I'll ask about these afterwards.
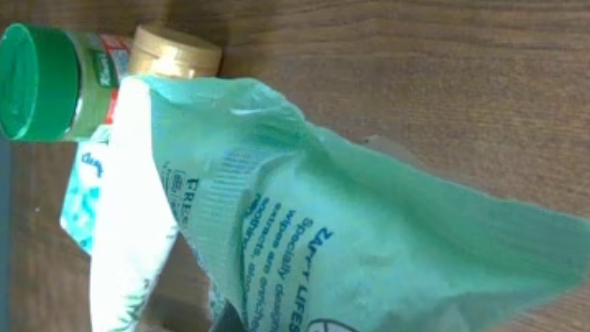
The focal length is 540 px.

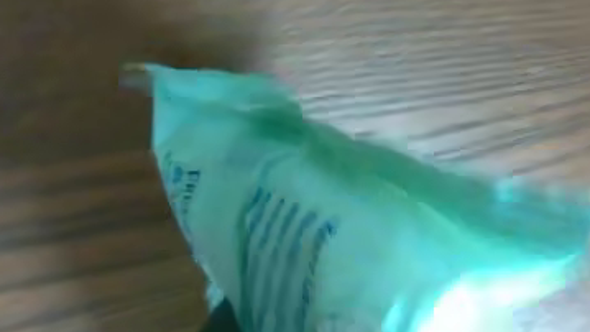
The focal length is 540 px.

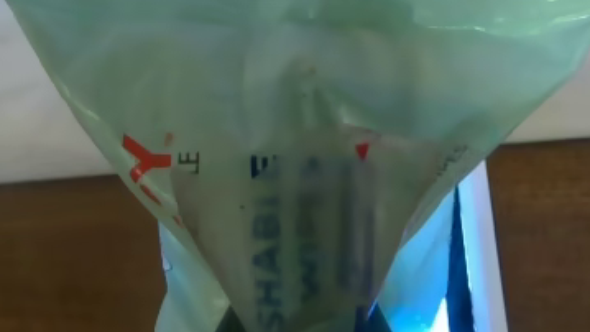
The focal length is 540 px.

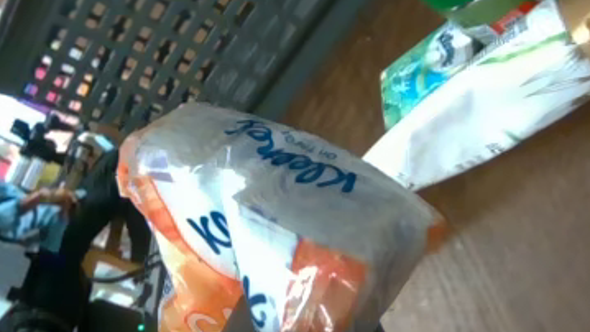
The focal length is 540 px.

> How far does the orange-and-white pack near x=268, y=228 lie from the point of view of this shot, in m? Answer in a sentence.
From the look of it, the orange-and-white pack near x=268, y=228 is 0.076 m from the camera.
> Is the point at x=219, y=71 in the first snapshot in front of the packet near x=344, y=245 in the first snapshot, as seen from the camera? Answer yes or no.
no
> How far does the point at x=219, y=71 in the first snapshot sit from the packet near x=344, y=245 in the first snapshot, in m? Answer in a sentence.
Measured point to point, the packet near x=344, y=245 in the first snapshot and the point at x=219, y=71 in the first snapshot are 0.248 m apart.
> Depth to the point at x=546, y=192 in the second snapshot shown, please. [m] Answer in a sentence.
The distance between the lens and the point at x=546, y=192 in the second snapshot shown is 0.176 m.
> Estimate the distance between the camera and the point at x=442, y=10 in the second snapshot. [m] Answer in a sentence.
The distance between the lens and the point at x=442, y=10 in the second snapshot is 0.138 m.
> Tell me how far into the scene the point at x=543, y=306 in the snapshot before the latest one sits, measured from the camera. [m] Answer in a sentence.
The point at x=543, y=306 in the snapshot before the latest one appears at a camera distance of 0.198 m.
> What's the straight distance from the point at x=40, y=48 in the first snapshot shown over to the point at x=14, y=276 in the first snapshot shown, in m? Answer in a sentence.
Going straight from the point at x=40, y=48 in the first snapshot shown to the point at x=14, y=276 in the first snapshot shown covers 0.322 m.
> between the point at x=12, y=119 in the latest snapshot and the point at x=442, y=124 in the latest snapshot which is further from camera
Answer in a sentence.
Of the pair the point at x=12, y=119 in the latest snapshot and the point at x=442, y=124 in the latest snapshot, the one farther out is the point at x=12, y=119 in the latest snapshot.
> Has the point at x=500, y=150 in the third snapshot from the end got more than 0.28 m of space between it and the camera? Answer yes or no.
no
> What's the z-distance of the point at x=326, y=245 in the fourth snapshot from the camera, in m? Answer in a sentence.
The camera depth at the point at x=326, y=245 in the fourth snapshot is 0.071 m.
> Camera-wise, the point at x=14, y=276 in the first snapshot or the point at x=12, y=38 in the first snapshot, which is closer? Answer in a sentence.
From the camera's viewpoint, the closer of the point at x=14, y=276 in the first snapshot and the point at x=12, y=38 in the first snapshot is the point at x=12, y=38 in the first snapshot.
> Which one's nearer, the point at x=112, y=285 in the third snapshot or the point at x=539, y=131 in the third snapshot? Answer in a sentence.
The nearer to the camera, of the point at x=112, y=285 in the third snapshot and the point at x=539, y=131 in the third snapshot, is the point at x=539, y=131 in the third snapshot.
